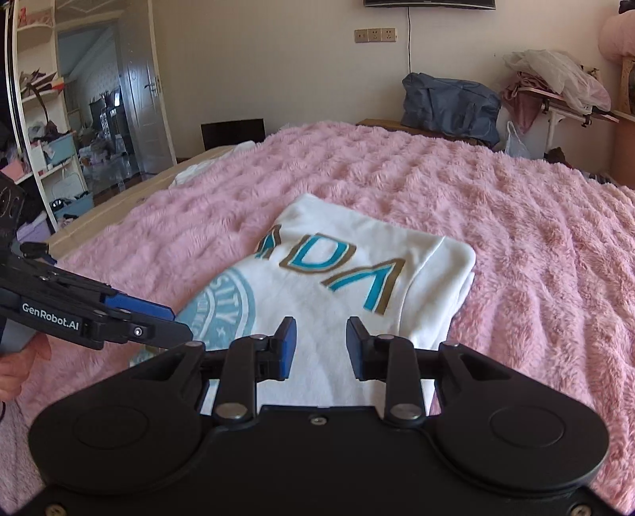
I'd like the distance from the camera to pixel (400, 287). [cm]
I'd say 25.8 cm.
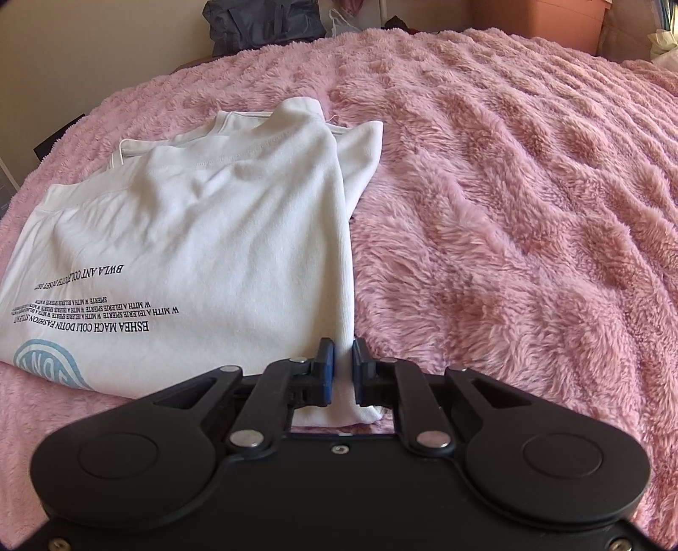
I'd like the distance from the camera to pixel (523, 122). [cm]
I'd say 26.3 cm.
